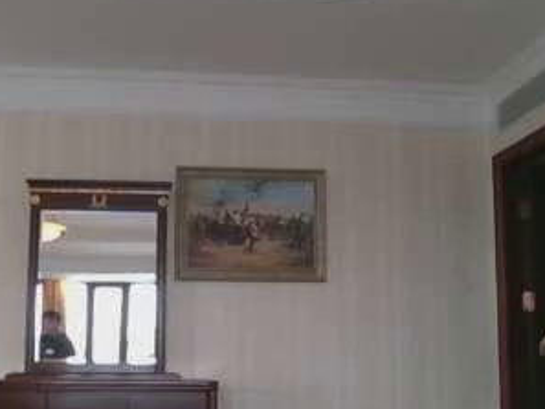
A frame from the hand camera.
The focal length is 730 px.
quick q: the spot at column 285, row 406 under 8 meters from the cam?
yes

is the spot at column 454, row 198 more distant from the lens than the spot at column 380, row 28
yes

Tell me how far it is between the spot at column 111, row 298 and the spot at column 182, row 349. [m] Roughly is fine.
0.5 meters

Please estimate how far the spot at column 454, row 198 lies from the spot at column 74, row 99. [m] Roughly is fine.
2.1 meters

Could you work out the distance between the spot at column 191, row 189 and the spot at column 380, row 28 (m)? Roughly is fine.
1.2 meters

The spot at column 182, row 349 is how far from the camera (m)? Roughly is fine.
3.7 meters

